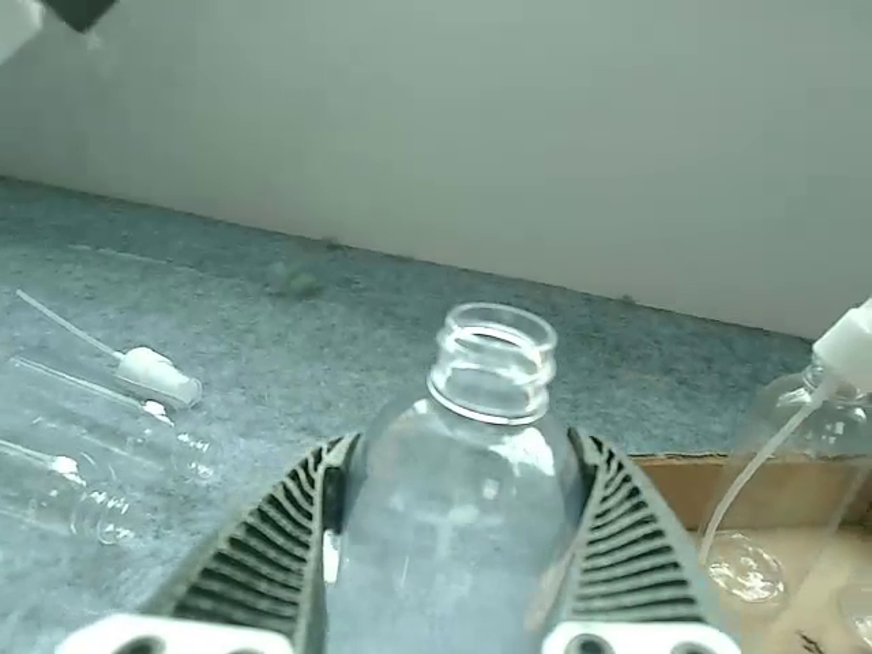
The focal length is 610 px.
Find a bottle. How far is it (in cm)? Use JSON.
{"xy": [465, 497], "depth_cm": 9.2}
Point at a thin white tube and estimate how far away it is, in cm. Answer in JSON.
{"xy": [822, 391], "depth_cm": 20.4}
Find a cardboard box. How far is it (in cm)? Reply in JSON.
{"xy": [807, 489], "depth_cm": 22.0}
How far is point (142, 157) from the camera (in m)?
0.540
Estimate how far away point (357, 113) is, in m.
0.457
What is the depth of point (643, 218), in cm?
42.8
